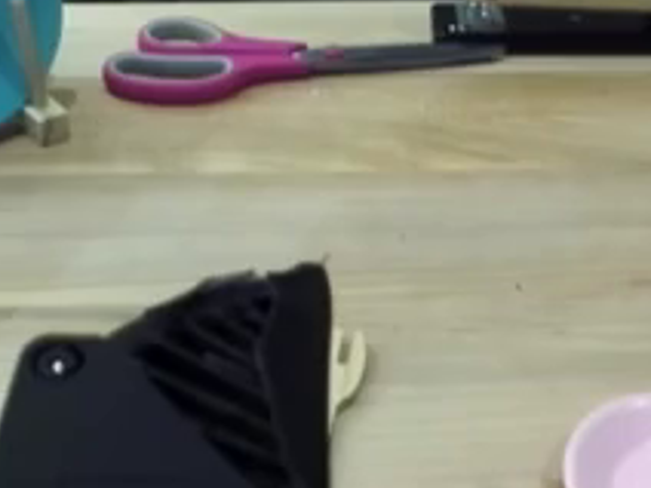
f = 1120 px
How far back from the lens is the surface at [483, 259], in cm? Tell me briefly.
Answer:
Looking through the camera, the surface at [483, 259] is about 46.4 centimeters away.
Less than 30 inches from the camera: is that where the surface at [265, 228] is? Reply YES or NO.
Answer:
YES
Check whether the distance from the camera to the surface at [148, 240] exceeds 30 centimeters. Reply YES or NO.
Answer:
YES
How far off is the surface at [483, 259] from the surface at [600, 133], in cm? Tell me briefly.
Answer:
The 3D distance between the surface at [600, 133] and the surface at [483, 259] comes to 11.9 centimeters.
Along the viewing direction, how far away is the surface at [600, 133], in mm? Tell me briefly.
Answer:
The z-distance from the camera to the surface at [600, 133] is 541 millimeters.
